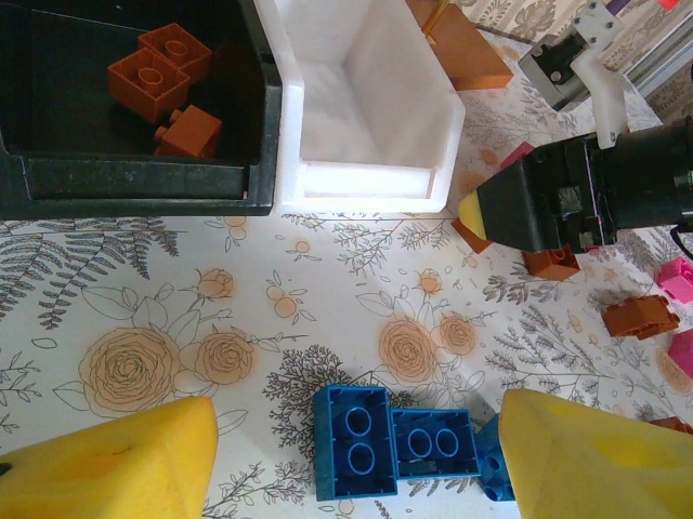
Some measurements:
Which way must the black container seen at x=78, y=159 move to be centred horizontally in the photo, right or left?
right
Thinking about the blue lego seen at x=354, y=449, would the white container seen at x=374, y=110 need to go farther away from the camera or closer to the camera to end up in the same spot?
closer
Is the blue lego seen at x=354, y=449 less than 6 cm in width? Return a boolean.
True
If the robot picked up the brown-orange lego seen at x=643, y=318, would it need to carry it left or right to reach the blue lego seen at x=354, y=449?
left
